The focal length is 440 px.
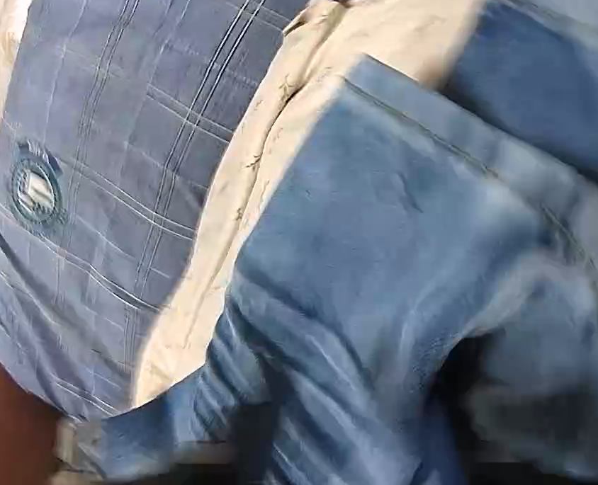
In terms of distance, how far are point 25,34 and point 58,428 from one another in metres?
0.889

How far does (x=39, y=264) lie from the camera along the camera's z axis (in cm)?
67.7

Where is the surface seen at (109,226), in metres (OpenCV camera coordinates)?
(-0.290, -0.025, 0.622)

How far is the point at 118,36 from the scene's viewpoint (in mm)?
497

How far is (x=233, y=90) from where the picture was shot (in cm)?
50.9

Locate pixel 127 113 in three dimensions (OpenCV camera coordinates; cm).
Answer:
(-23.5, -17.4, 54.3)

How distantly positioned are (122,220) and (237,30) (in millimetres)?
320

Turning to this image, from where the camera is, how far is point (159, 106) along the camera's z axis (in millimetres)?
532

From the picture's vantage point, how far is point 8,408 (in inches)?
34.49

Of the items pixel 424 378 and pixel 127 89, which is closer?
pixel 424 378

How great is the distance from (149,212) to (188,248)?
0.254 feet

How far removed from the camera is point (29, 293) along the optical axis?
706mm

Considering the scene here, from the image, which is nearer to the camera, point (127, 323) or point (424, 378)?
point (424, 378)

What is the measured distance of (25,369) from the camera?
0.807m

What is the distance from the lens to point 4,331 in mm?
777

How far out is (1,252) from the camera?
2.248 ft

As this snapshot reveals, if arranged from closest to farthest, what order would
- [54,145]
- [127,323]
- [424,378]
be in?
1. [424,378]
2. [54,145]
3. [127,323]

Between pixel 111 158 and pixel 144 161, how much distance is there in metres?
0.056

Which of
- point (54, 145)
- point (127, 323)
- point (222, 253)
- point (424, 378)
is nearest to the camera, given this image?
point (424, 378)

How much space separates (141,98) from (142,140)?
0.059 m

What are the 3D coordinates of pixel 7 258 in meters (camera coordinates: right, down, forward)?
(-0.551, 0.026, 0.687)

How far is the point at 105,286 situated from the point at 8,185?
0.839ft

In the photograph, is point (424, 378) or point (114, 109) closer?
point (424, 378)
